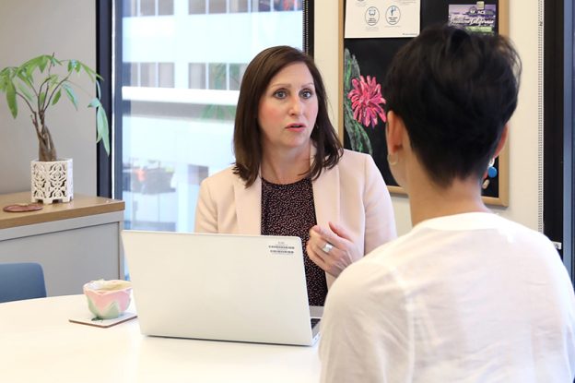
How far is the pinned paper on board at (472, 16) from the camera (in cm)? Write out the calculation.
Edges: (448, 16), (496, 16)
Real span ≈ 17.0 cm
Span in pixels = 496 - 448 = 48 px
Focal length ≈ 820 px
Distance = focal length × real span / span in pixels = 820 × 17.0 / 48 = 290.4 cm
